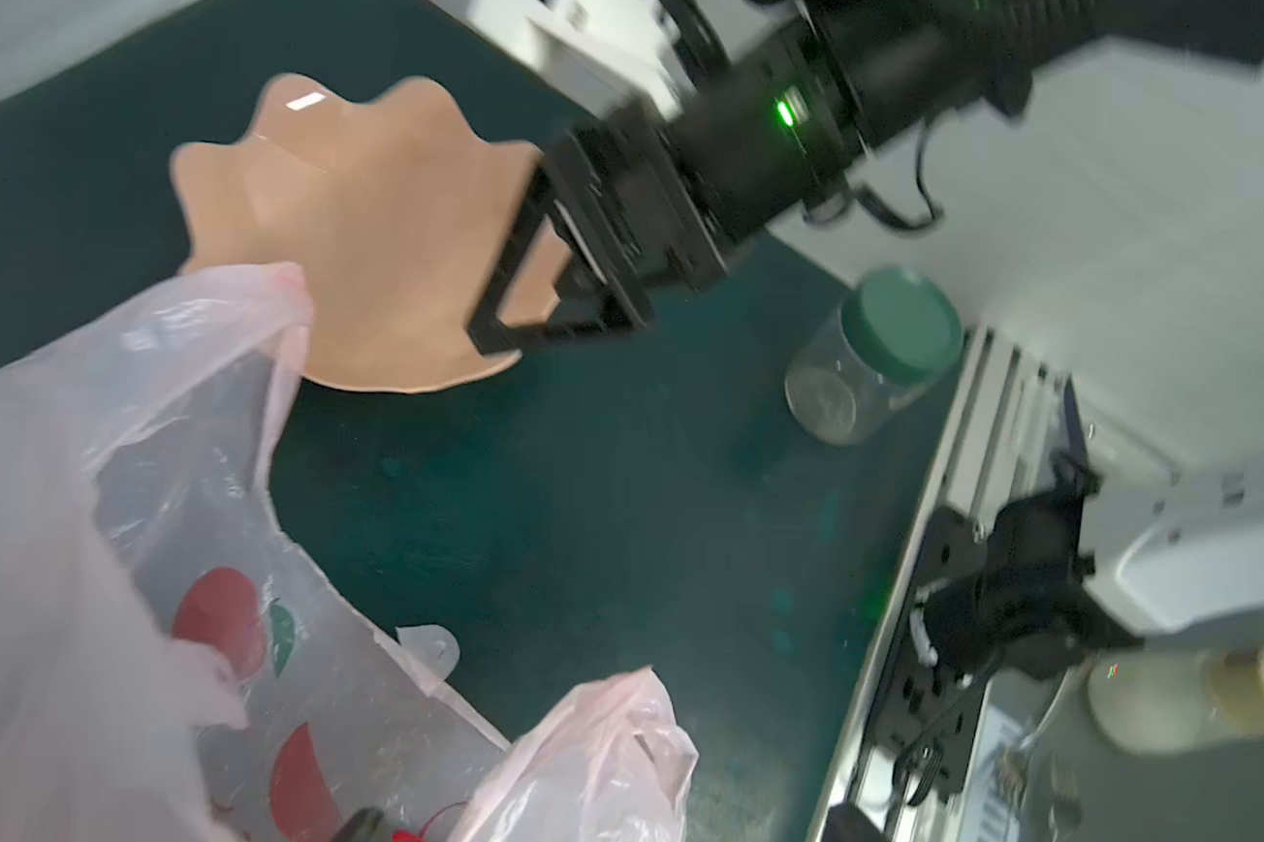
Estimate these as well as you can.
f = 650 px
Question: Would the camera flash's light be weaker by the time it reached the green lid than at the bag handle? Format: JSON
Answer: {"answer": "yes"}

Question: Would the bag handle need a longer hook than the green lid to pull it in to the camera? Format: JSON
Answer: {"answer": "no"}

Question: If the green lid were pushed sideways toward the image's nearest edge, would it go right or left? Format: JSON
Answer: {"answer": "right"}

Question: Is the green lid's pixel column index in the image higher than the bag handle's? Format: JSON
Answer: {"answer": "yes"}

